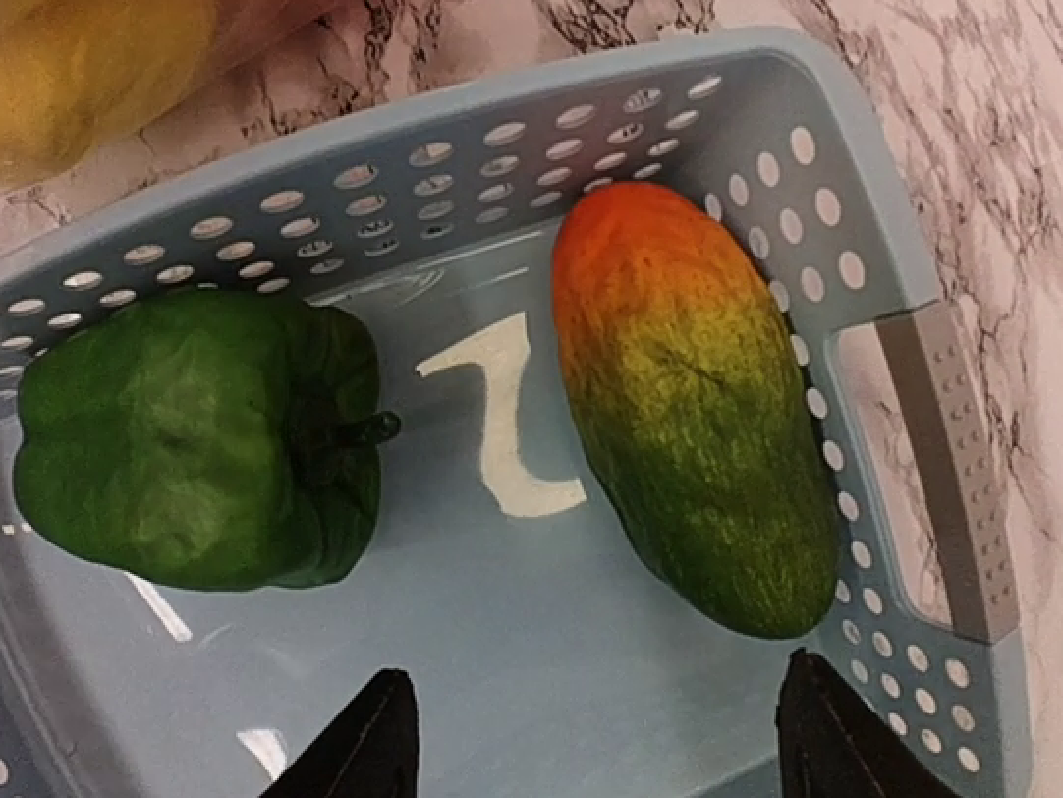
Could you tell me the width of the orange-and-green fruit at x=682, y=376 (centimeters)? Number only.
5.3
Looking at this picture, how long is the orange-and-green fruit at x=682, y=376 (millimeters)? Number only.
112
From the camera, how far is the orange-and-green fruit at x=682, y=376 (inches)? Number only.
5.6
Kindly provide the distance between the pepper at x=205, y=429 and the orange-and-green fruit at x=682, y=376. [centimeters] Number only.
9.6
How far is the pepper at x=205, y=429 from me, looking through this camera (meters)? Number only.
0.111
